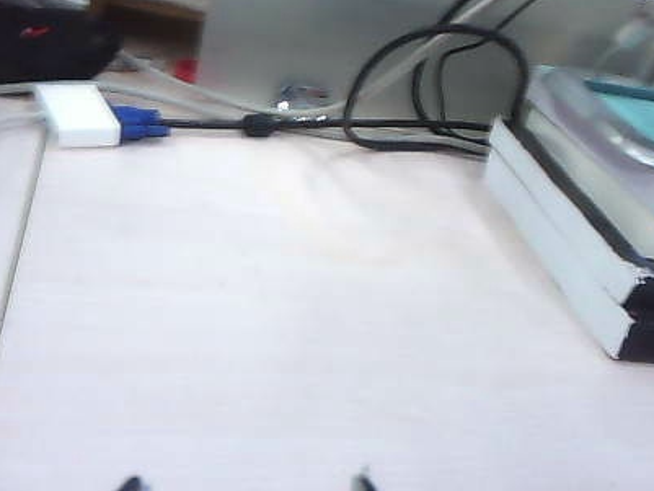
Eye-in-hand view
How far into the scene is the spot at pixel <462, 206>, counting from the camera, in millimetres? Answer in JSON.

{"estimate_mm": 531}

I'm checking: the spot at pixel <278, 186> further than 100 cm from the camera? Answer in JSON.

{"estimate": false}

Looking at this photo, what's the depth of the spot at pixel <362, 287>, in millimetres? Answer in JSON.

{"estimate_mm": 413}

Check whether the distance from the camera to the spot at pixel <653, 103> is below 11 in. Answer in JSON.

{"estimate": false}

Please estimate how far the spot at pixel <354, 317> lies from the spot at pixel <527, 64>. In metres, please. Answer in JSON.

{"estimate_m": 0.280}

